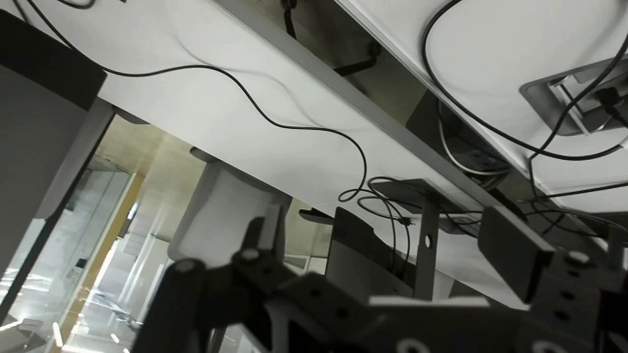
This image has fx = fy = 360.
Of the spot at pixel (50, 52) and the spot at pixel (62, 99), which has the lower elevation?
the spot at pixel (50, 52)
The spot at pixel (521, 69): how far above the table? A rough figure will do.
0 centimeters
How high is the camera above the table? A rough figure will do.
39 centimeters
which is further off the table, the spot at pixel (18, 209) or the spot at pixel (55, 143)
the spot at pixel (18, 209)
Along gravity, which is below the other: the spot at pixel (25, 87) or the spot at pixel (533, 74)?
the spot at pixel (533, 74)
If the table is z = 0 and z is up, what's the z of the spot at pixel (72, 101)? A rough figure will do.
20 centimeters
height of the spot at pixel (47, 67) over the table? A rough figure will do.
17 centimeters
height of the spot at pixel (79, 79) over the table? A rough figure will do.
17 centimeters
